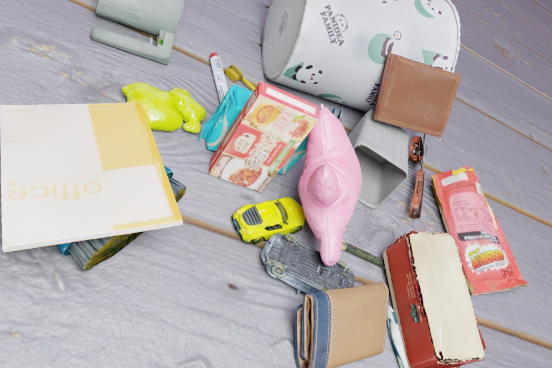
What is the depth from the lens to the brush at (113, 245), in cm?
51.4
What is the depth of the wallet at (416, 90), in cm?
75.6
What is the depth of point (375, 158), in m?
0.726
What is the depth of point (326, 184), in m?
0.594
